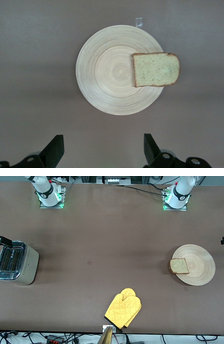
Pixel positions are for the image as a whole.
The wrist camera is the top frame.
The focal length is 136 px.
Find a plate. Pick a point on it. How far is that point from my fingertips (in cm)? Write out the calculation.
Where the fingertips would meet: at (104, 136), depth ≈ 16.4 cm
Plate: at (105, 70), depth ≈ 47.7 cm
Ahead = object depth − fingertip depth = 47.7 − 16.4 = 31.3 cm
Right of the fingertips ≈ -1.6 cm
Down from the fingertips ≈ -11.6 cm
Straight-line distance = √(ahead² + right² + down²) = √(31.3² + (-1.6)² + (-11.6)²) = 33.4 cm
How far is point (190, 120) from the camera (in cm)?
53.8
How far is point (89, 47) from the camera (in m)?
0.433
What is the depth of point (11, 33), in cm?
44.4
